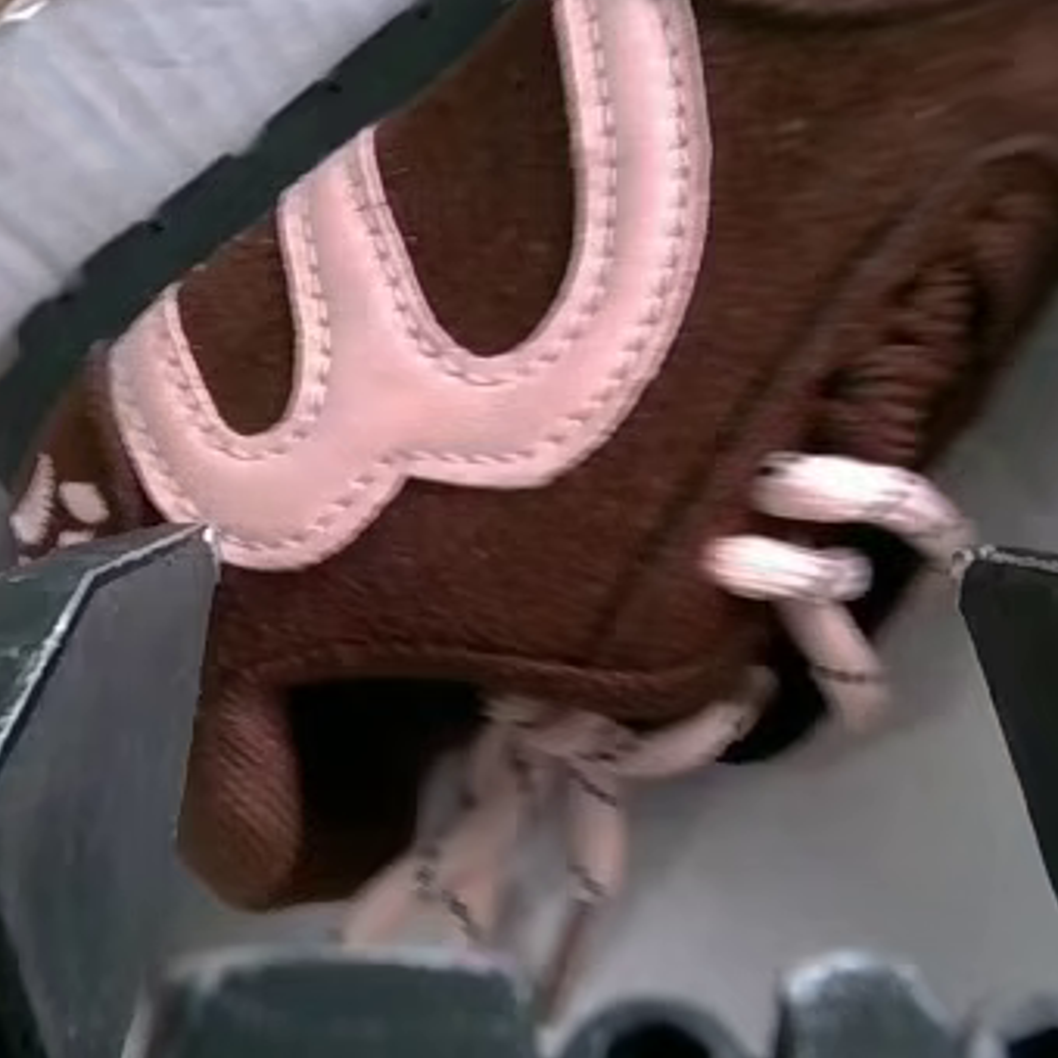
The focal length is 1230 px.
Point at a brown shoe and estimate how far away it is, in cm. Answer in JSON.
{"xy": [760, 182], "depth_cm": 11.7}
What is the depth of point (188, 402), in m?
0.132
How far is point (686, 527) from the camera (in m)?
0.118
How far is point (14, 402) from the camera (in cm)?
14.4
